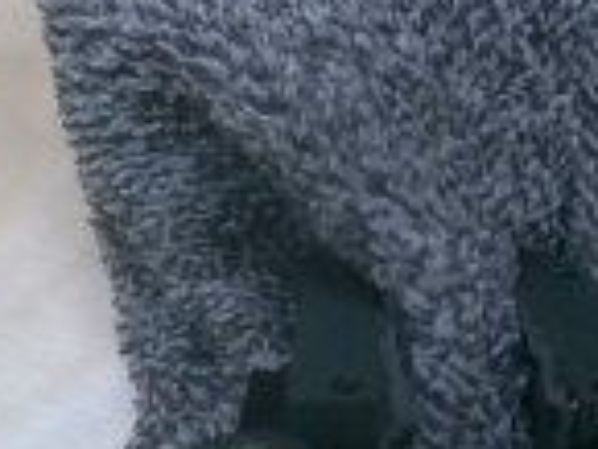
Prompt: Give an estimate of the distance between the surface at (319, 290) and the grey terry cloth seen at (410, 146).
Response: The distance is about 0.6 inches.

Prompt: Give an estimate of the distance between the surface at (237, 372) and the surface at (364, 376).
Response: The distance is about 1.0 inches.

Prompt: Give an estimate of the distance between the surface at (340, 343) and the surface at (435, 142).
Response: The distance is about 0.9 inches.

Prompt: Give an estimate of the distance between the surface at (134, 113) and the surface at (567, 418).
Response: The distance is about 2.1 inches.

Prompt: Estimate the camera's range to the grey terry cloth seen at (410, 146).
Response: About 3.4 inches from the camera.

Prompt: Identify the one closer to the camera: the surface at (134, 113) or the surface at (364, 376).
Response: The surface at (364, 376), I think.

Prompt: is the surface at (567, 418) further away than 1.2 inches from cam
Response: yes

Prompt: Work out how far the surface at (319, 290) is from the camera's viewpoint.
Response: I'd estimate 3.4 inches.

